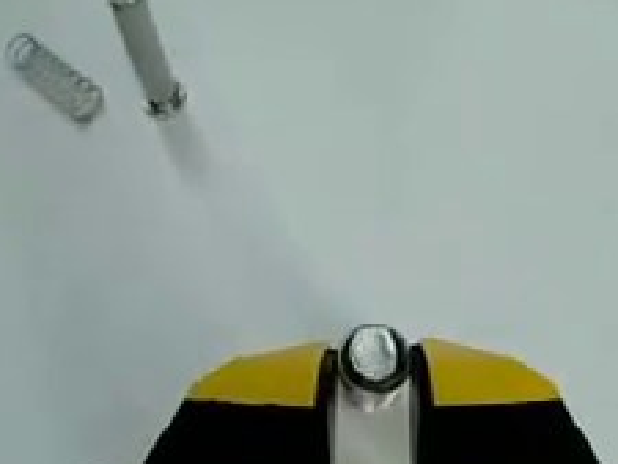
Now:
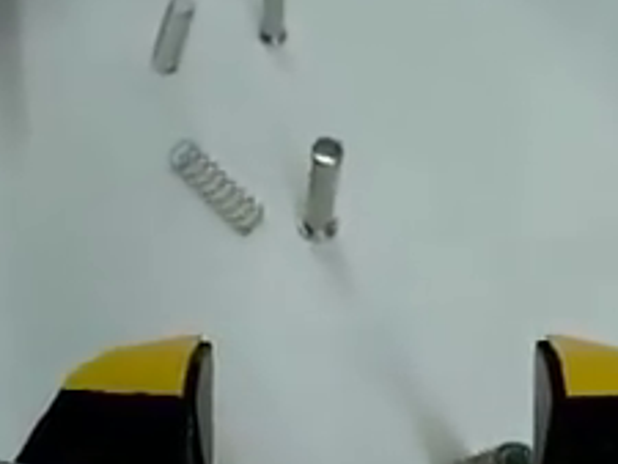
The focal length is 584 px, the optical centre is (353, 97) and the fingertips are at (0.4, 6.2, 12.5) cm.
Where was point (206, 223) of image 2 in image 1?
[46, 118]
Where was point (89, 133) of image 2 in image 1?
out of view
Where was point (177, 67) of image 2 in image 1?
out of view
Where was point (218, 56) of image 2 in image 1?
out of view
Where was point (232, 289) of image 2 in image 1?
[76, 183]
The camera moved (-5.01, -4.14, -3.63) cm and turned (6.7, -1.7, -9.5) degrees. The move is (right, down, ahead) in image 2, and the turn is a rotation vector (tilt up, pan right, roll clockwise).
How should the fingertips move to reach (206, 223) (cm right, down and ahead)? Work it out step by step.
In image 1: (46, 118)
Lens distortion: too large to triangulate
Estimated depth ≈ 24.5 cm
Right of the camera ≈ -6.5 cm
Down from the camera ≈ 5.5 cm
From the fingertips = (right, down, depth) − fingertips = (-6.5, 5.5, 24.5) − (0.4, 6.2, 12.5) = (-6.9, -0.7, 12.0) cm
Would closing now pinch that exact spot? no
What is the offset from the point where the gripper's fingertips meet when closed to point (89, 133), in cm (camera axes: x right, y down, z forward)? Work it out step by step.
In image 1: out of view, so can't triangulate
Estimated depth ≈ 26.9 cm
Right of the camera ≈ -13.2 cm
Down from the camera ≈ 1.8 cm
From the fingertips = (right, down, depth) − fingertips = (-13.2, 1.8, 26.9) − (0.4, 6.2, 12.5) = (-13.6, -4.4, 14.4) cm
Would closing now pinch that exact spot? no
